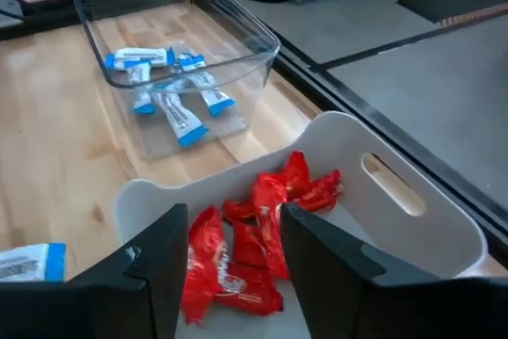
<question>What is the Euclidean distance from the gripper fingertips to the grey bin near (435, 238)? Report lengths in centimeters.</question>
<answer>16.5 centimetres.</answer>
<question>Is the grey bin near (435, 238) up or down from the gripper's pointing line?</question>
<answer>Down.</answer>
